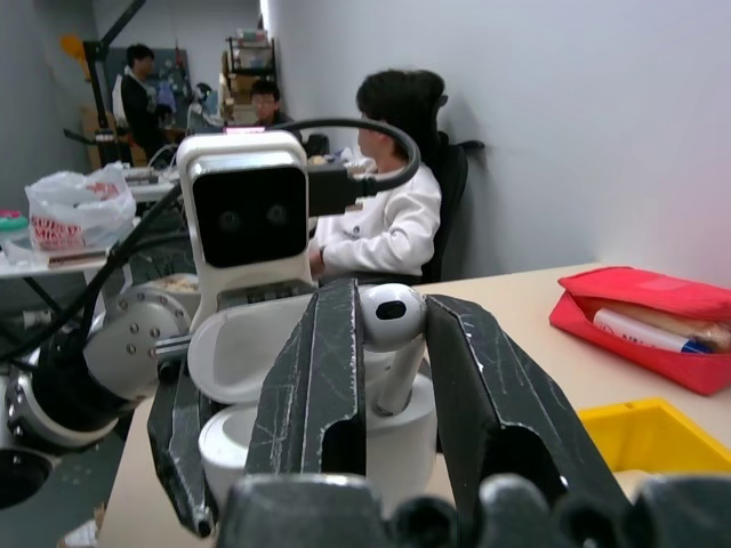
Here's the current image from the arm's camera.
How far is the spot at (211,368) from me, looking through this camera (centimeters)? 12.6 centimeters
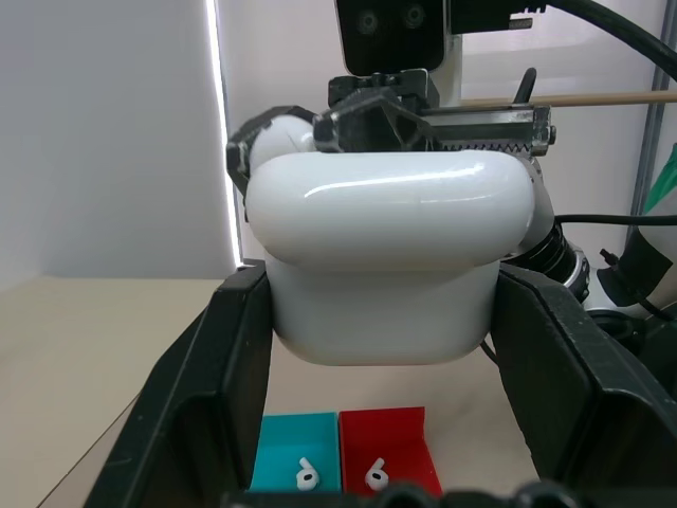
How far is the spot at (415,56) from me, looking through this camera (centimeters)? 15.2 centimeters
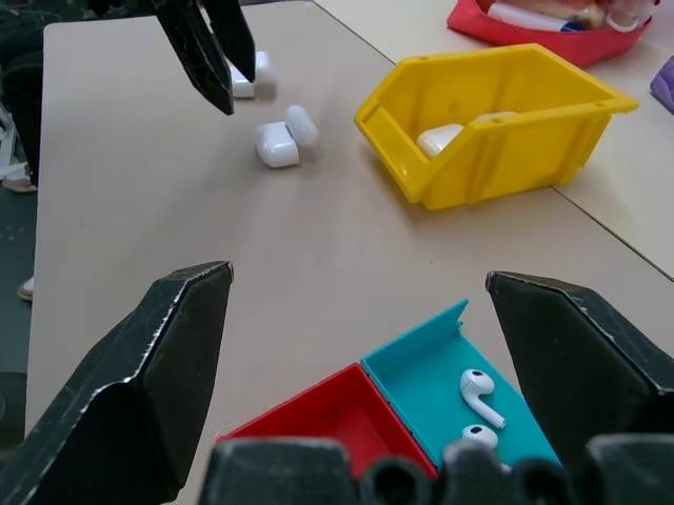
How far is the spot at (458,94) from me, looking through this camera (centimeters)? 36.5 centimeters
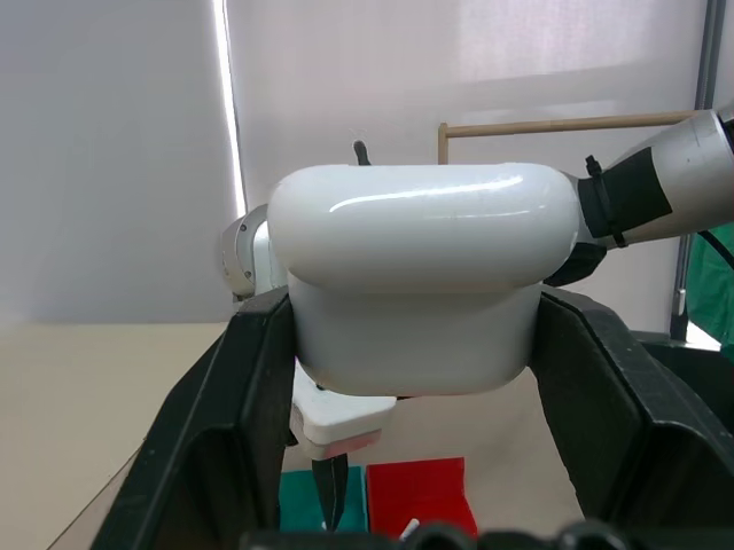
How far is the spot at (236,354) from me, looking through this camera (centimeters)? 7.1 centimeters
